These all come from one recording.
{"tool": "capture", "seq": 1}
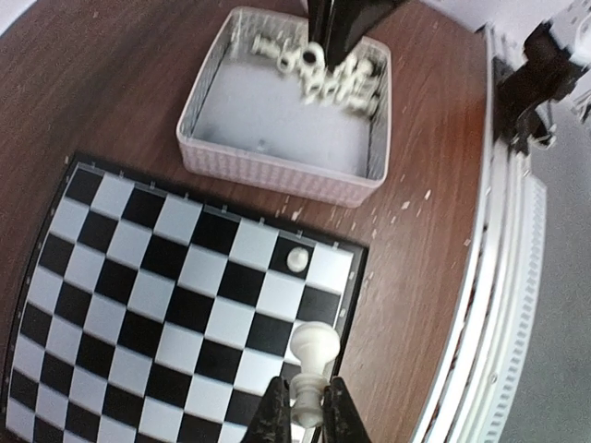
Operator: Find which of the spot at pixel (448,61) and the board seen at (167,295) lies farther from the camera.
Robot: The spot at pixel (448,61)
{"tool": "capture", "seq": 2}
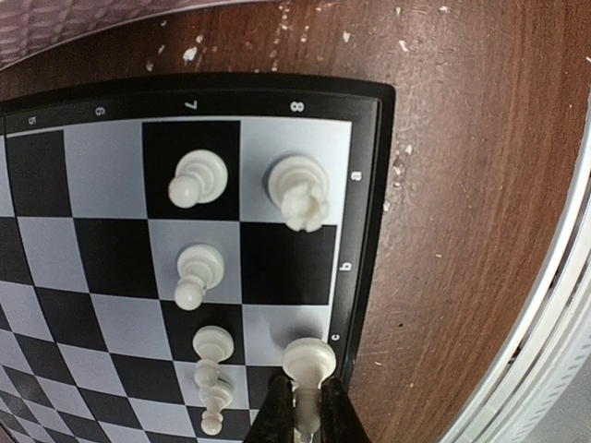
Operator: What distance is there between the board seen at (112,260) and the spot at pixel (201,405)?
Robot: 8.1 centimeters
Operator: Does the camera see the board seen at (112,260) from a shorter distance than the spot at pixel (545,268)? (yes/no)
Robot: Yes
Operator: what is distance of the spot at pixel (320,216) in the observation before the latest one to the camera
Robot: 27.5 centimeters
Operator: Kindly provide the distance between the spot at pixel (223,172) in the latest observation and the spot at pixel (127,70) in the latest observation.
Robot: 5.7 centimeters
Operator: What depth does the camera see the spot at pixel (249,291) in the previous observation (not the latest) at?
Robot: 23.1 centimeters
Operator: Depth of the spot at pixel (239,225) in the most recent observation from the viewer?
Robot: 9.7 centimeters
